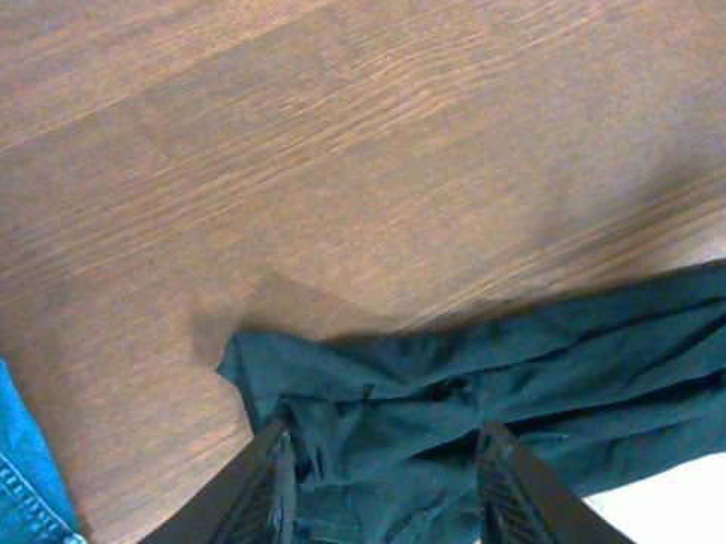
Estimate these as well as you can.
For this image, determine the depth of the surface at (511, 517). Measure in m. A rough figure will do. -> ~0.07 m.
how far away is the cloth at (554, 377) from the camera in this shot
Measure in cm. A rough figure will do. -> ~34 cm.
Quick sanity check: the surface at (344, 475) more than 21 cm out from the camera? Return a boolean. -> True
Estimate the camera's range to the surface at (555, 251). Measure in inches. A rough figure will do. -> ~14 in.
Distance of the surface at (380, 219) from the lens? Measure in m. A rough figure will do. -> ~0.36 m.
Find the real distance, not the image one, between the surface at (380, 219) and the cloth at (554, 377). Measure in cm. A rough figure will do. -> ~17 cm.
